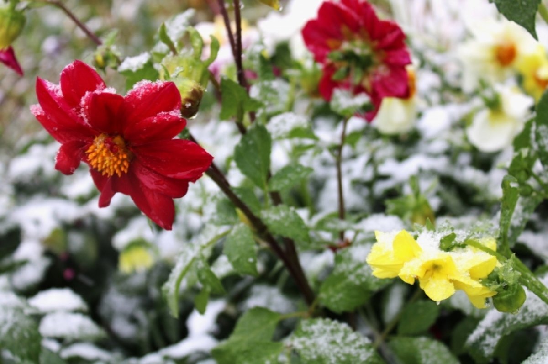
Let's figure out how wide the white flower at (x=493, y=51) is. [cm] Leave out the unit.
6.2
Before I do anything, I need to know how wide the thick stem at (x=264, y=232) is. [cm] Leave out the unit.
0.6
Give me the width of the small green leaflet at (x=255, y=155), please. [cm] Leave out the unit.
1.8
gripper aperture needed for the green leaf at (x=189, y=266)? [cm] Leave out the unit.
2.9
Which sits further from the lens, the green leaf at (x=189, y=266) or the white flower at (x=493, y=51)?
white flower
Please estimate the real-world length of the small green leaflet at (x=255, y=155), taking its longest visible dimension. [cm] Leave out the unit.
3.2
